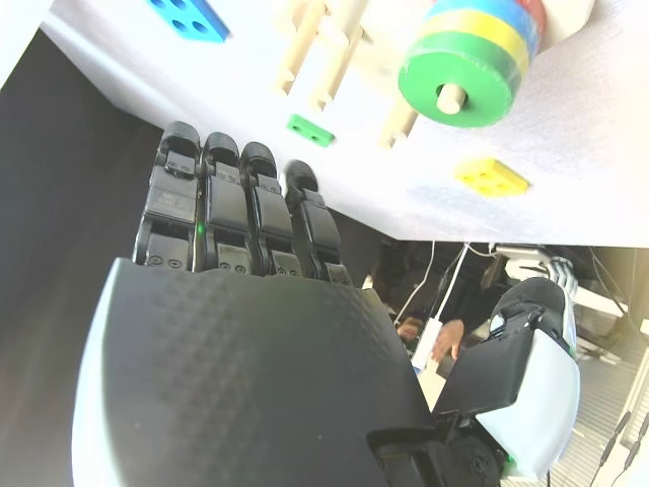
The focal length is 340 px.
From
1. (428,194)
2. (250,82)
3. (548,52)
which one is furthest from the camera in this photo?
(428,194)

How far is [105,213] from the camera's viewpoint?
56.4cm

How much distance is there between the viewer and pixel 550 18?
117mm

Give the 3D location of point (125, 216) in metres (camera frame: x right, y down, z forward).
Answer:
(-0.364, -0.089, 0.580)

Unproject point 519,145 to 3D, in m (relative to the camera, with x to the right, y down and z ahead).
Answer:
(0.127, -0.084, 0.230)

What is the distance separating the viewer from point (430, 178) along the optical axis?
0.355m

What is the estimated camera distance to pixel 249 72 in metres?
0.275

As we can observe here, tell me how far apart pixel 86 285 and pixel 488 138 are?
617mm

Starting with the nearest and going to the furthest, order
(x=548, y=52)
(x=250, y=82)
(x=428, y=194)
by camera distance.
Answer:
(x=548, y=52) → (x=250, y=82) → (x=428, y=194)

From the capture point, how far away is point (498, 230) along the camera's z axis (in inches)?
16.93

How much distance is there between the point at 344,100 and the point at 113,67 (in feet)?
1.016

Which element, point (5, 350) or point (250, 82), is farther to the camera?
point (5, 350)

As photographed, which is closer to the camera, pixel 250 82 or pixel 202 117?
pixel 250 82

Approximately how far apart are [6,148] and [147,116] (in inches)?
7.79

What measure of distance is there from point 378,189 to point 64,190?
1.571ft

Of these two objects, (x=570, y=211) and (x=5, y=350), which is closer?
(x=570, y=211)

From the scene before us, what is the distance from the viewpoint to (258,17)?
201mm

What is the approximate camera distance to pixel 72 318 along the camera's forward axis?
1.761 ft

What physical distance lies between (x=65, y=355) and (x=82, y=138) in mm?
343

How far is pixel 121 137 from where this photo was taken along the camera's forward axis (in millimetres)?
560

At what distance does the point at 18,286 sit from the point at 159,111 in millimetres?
335

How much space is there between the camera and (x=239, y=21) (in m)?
0.213

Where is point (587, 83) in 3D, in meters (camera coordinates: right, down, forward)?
(0.119, -0.087, 0.155)
